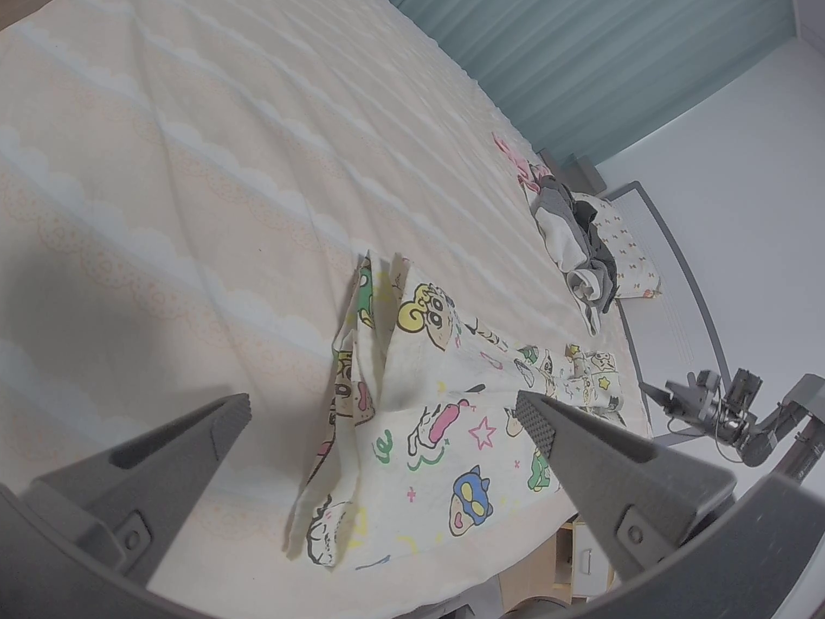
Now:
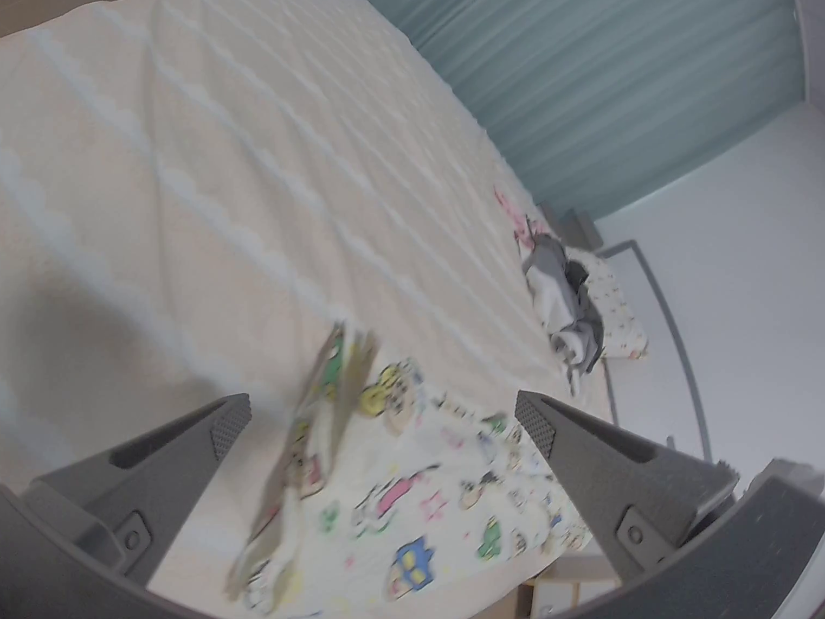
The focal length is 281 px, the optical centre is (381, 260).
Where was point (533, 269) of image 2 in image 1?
[541, 210]
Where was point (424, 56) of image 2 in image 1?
[404, 14]
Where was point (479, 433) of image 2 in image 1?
[515, 360]
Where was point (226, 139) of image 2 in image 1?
[226, 93]
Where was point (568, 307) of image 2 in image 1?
[580, 245]
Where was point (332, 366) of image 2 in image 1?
[363, 294]
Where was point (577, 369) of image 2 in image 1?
[595, 306]
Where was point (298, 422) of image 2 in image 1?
[338, 354]
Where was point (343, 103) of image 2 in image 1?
[334, 58]
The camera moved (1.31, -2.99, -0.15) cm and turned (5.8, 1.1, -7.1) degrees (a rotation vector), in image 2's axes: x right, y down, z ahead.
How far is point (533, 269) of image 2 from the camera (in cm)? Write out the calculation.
Match in image 1: (541, 210)
Lens distortion: too large to triangulate
Depth ≈ 62.4 cm
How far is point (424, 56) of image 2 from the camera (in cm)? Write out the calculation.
Match in image 1: (404, 14)
Lens distortion: too large to triangulate
Depth ≈ 118.2 cm
